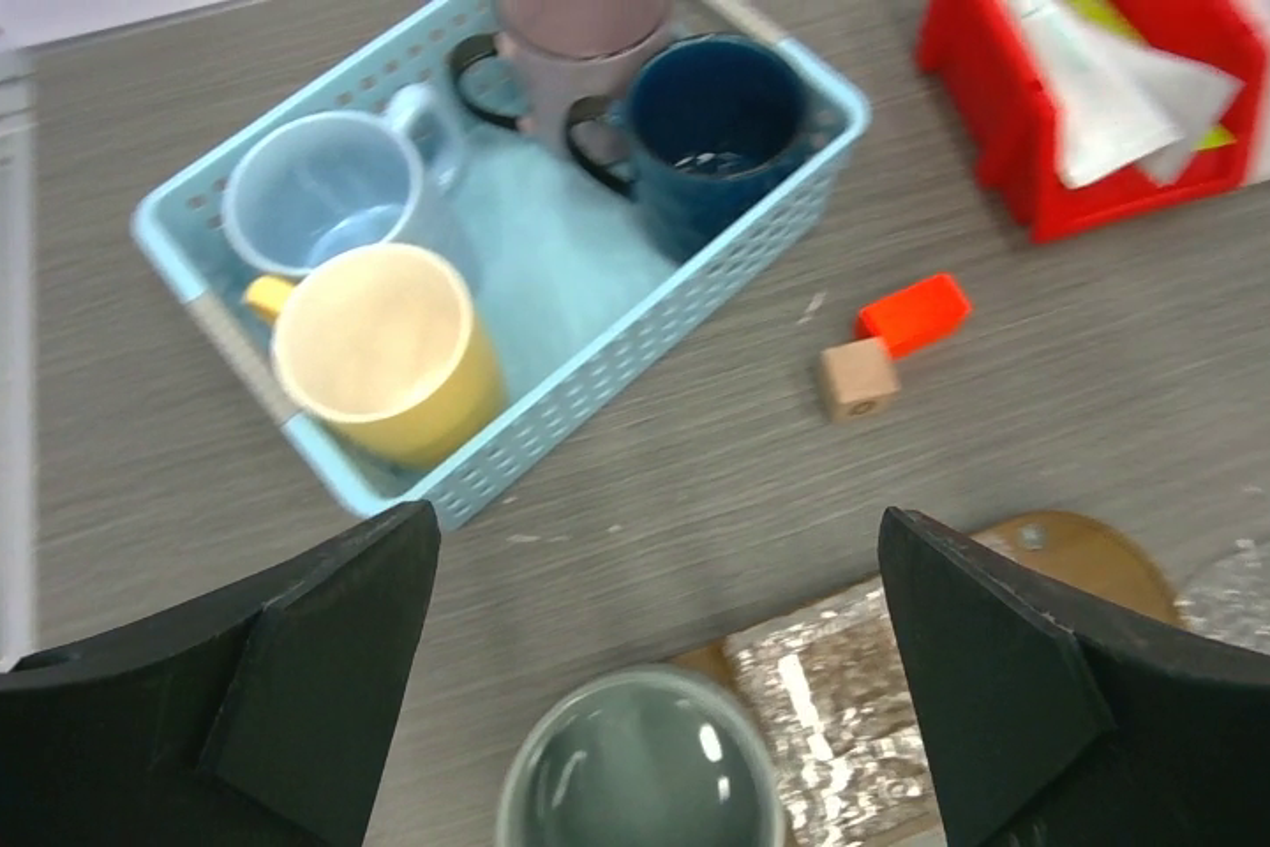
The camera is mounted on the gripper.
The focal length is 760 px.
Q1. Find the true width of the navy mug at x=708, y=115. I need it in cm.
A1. The navy mug at x=708, y=115: about 10.7 cm.

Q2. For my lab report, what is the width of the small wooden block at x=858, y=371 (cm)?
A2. I'd put it at 3.6 cm.

